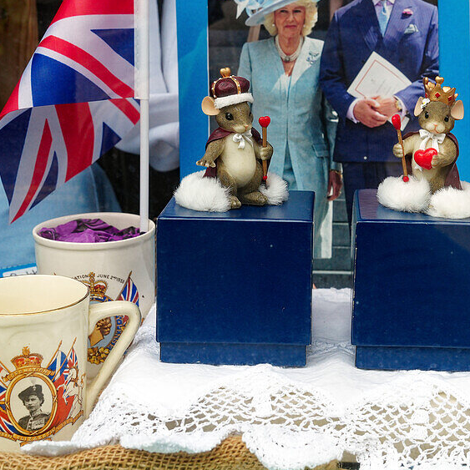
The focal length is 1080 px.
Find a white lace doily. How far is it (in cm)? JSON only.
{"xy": [350, 413], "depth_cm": 52.6}
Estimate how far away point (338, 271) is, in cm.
71.5
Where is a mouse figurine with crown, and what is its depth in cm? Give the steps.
Position in the image: (432, 161)
Opposite edges: (430, 78), (433, 214)
Apparent size = √((433 − 430)² + (214 − 78)²) = 136 px
True size ≈ 7.0 cm
Distance from the camera = focal length × true size ÷ apparent size = 1080 × 7.0 ÷ 136 = 55.6 cm
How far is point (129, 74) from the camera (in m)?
0.647
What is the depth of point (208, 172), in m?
0.564
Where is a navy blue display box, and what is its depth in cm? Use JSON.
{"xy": [430, 288], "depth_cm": 54.2}
